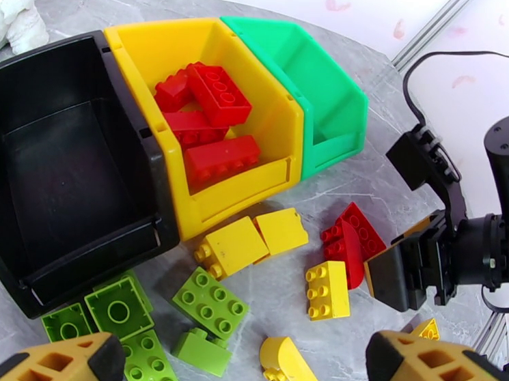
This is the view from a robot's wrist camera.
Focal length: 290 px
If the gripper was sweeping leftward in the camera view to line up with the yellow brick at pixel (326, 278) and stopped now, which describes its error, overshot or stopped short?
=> overshot
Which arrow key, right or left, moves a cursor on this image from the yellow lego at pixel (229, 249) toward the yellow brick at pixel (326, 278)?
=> right
